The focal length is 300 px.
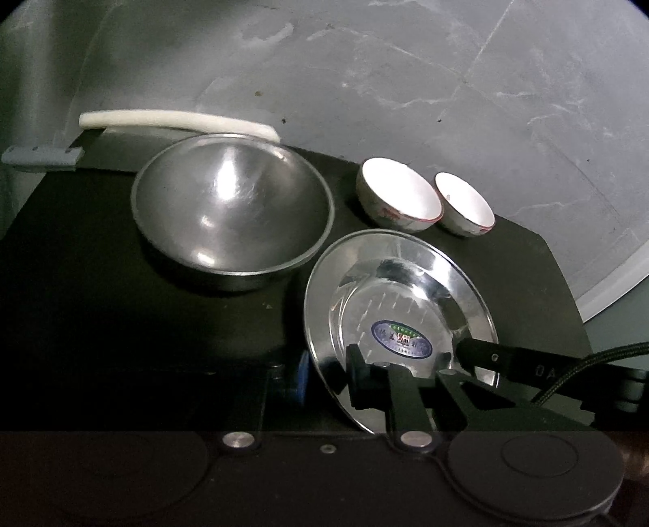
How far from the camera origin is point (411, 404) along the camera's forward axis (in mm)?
76

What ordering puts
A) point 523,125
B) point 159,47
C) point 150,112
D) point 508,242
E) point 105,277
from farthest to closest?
point 508,242
point 523,125
point 150,112
point 159,47
point 105,277

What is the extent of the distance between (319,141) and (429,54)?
15.7 centimetres

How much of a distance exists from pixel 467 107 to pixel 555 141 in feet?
0.513

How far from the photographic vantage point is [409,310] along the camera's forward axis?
0.219 metres

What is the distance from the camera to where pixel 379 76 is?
25.0 cm

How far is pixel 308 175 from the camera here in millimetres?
201

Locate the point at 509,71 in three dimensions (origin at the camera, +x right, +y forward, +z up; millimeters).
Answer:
(198, 227, 231)

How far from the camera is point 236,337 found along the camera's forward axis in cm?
17.2

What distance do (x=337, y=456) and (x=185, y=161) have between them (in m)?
0.200

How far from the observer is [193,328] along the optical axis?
16.5cm

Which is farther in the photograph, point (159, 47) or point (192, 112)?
point (192, 112)

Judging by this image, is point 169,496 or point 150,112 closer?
point 169,496

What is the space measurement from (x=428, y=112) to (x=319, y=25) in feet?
0.498

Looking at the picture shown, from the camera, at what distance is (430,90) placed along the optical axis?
0.855 feet

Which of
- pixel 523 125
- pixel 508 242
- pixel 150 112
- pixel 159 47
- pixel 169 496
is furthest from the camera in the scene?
pixel 508 242

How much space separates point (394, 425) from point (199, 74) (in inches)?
12.62

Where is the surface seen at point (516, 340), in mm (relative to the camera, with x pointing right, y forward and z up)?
(192, 264, -60)

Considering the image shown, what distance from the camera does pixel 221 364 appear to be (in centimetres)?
16.0

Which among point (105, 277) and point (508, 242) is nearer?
point (105, 277)

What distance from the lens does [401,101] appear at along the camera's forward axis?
0.273 metres

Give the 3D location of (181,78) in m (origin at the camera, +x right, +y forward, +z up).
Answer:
(-0.147, 0.225, 0.203)

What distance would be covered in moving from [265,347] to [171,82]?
0.897 feet
